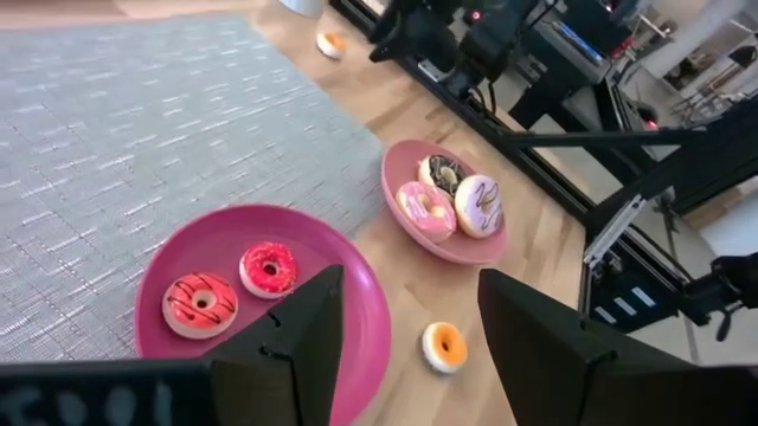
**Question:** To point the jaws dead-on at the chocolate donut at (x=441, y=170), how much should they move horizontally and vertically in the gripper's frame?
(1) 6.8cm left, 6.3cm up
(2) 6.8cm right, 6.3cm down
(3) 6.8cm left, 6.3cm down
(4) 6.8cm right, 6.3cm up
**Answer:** (2) 6.8cm right, 6.3cm down

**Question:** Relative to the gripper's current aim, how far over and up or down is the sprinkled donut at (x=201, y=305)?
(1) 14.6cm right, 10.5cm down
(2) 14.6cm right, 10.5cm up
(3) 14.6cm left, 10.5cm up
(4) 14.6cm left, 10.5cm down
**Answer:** (4) 14.6cm left, 10.5cm down

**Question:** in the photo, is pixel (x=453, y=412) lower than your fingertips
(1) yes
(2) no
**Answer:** (1) yes

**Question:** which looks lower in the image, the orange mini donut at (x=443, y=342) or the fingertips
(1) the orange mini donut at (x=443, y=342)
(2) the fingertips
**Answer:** (1) the orange mini donut at (x=443, y=342)

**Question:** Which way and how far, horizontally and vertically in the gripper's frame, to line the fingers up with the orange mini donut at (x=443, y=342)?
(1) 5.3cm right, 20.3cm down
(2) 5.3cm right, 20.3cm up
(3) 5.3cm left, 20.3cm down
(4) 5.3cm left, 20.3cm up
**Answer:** (1) 5.3cm right, 20.3cm down

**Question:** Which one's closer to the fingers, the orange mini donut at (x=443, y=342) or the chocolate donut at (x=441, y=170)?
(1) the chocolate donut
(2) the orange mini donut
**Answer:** (2) the orange mini donut

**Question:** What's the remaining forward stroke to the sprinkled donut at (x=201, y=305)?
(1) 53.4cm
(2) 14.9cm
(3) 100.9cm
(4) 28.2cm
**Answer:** (2) 14.9cm

